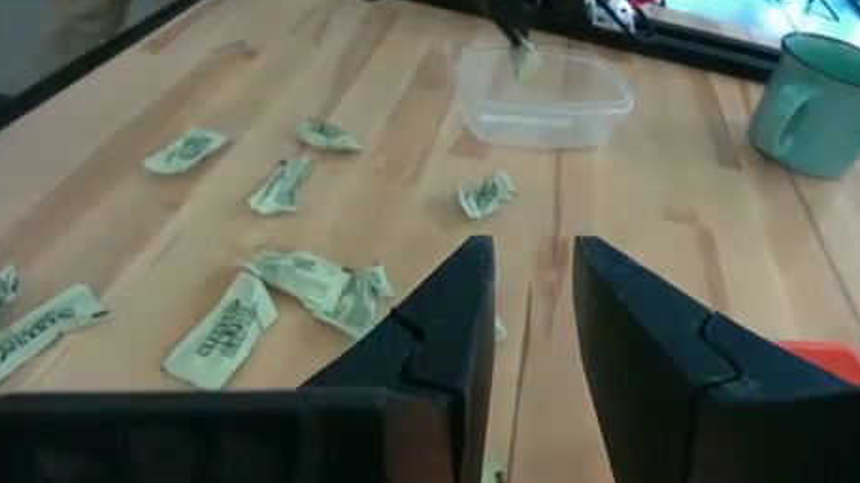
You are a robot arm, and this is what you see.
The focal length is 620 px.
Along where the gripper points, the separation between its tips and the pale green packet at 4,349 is 13.3 centimeters.
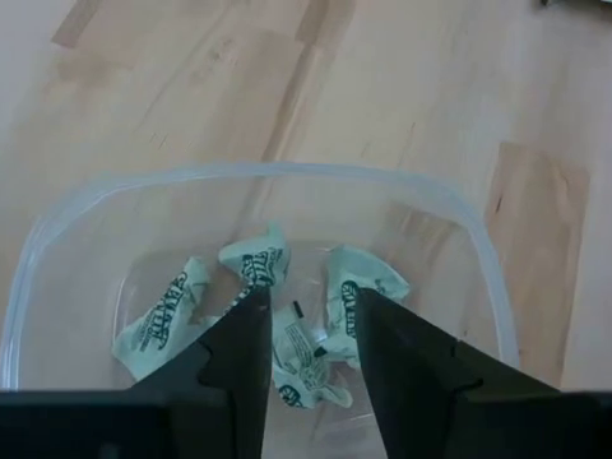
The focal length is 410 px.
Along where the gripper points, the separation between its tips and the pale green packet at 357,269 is 5.1 centimeters.
